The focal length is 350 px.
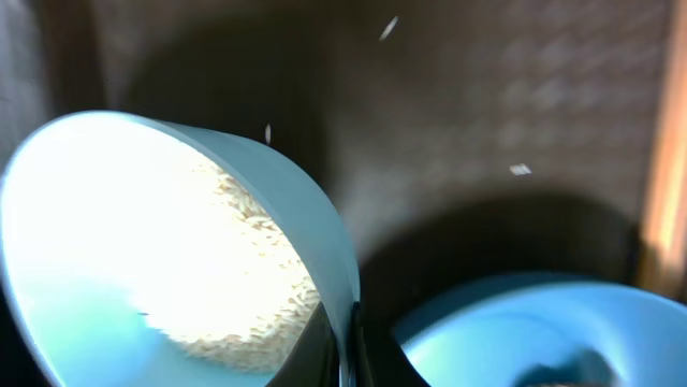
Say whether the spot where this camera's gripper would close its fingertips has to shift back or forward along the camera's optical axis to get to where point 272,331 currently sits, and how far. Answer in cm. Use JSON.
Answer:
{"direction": "forward", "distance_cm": 4.3}

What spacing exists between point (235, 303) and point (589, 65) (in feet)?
0.63

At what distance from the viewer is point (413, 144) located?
0.539 feet

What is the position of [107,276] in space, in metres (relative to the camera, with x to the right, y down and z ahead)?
(-0.091, 0.031, 0.131)

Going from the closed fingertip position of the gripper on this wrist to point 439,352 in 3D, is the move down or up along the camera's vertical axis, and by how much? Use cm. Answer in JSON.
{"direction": "down", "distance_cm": 5.1}

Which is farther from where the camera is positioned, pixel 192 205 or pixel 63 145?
pixel 192 205

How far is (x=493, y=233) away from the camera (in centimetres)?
17.8

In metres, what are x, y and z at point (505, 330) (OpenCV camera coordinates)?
(0.086, 0.074, 0.188)

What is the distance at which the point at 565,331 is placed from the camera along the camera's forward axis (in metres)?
0.19

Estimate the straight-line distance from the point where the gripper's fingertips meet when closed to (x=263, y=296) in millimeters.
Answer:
52

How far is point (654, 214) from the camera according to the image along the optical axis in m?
0.18

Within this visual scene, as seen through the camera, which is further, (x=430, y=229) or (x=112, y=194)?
(x=430, y=229)

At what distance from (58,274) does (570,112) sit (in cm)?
22.3

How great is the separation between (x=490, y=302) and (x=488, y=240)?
1.89 inches

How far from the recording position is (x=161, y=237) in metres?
0.13

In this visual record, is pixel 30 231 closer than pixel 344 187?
Yes

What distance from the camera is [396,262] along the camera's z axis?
6.98 inches

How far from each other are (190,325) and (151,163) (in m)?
0.07

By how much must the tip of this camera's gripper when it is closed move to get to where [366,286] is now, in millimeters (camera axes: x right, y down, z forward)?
(11, 13, 82)

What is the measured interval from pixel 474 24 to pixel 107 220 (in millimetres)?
168

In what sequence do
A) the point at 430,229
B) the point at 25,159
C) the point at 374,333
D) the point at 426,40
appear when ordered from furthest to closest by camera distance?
the point at 430,229
the point at 426,40
the point at 25,159
the point at 374,333

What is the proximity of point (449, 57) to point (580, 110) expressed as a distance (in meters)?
0.07

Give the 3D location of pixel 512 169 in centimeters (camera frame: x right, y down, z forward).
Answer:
(8.1, -1.2, 17.0)

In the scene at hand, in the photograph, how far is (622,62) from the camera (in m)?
0.16

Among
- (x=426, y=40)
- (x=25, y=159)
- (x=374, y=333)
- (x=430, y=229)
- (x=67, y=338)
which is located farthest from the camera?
(x=430, y=229)

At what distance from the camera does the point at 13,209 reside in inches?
4.19

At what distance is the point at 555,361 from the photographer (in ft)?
0.64
